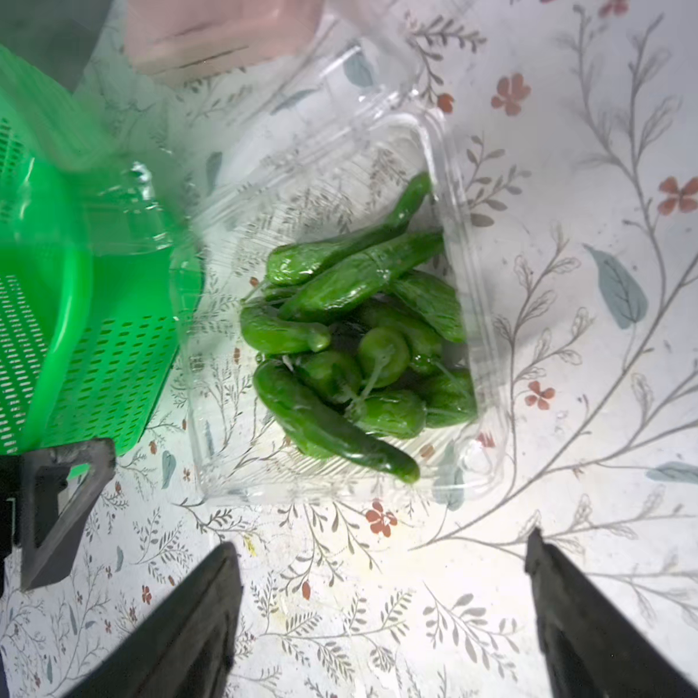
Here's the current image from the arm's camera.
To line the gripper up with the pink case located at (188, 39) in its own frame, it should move 0.129 metres left and 0.137 metres up.
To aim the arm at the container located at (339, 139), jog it 0.031 metres left and 0.085 metres up.
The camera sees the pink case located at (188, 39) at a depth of 0.245 metres.
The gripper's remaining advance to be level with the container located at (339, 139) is 0.187 metres.
